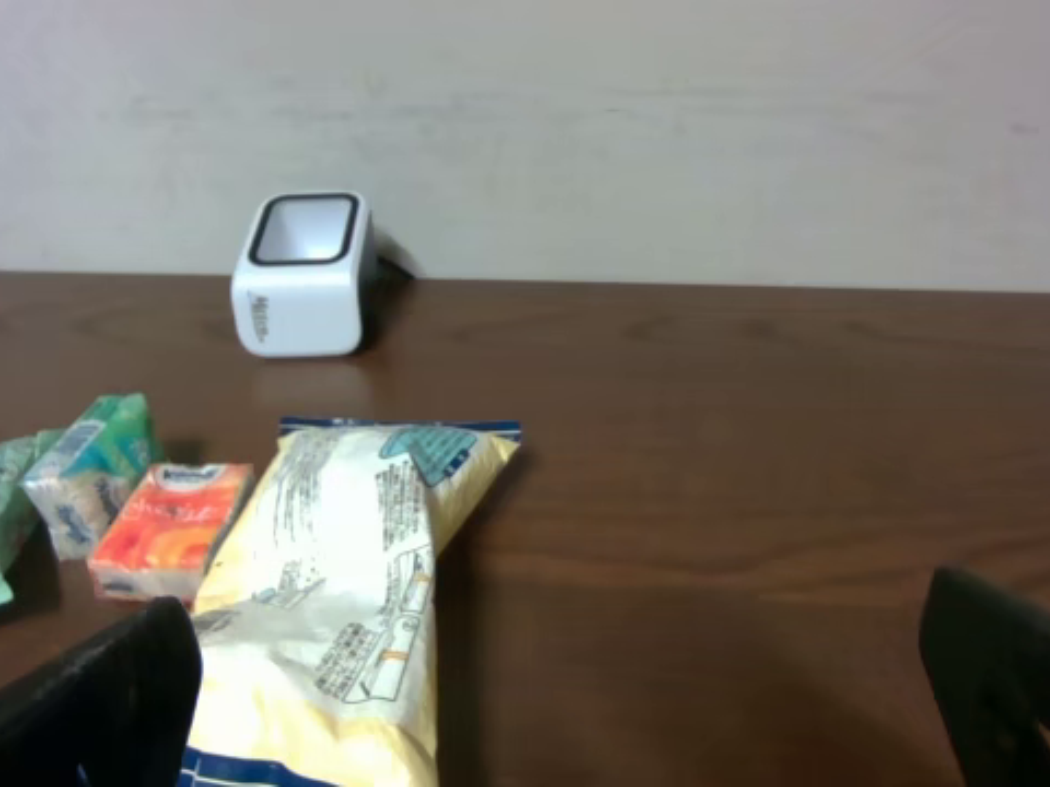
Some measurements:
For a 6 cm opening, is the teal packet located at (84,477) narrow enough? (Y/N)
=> Y
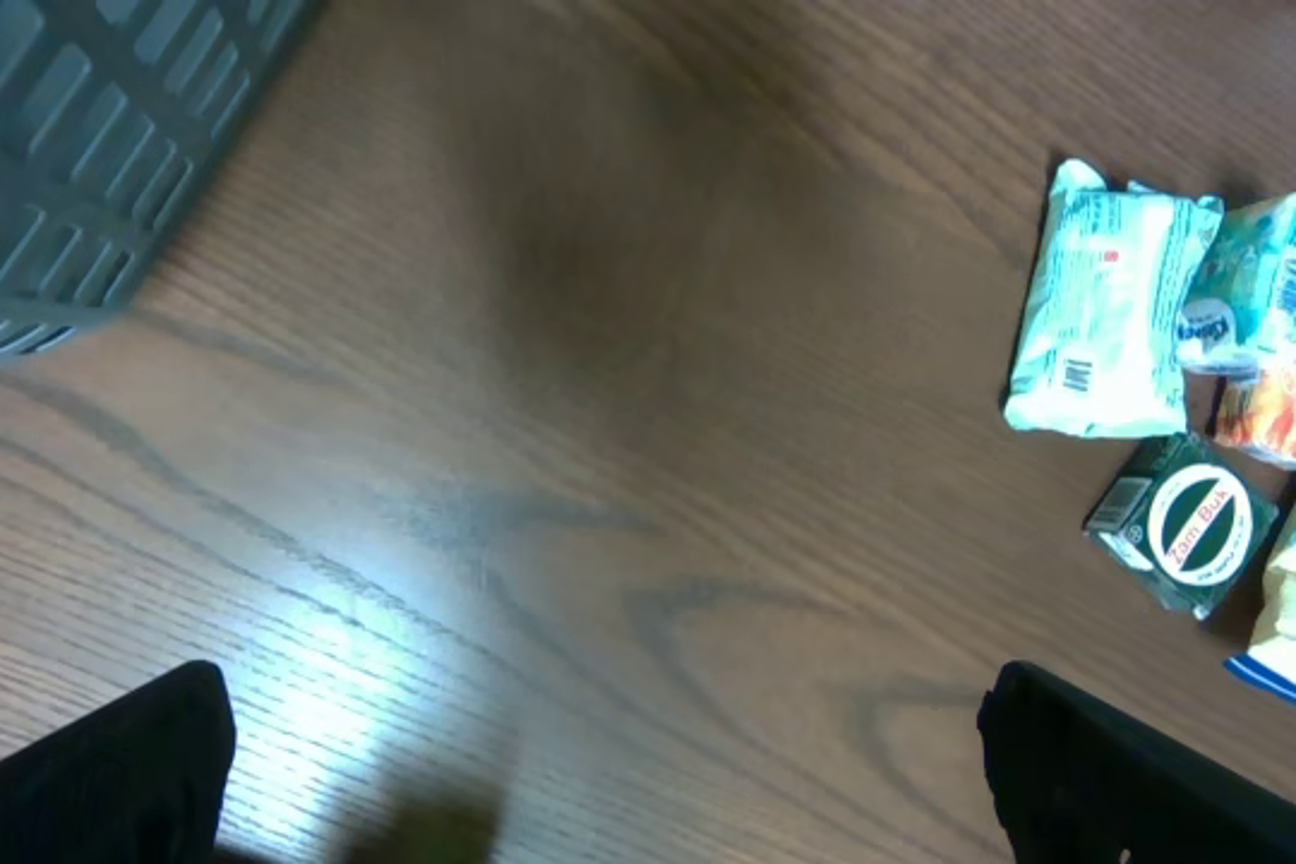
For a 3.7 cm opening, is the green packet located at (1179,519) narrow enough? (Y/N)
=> N
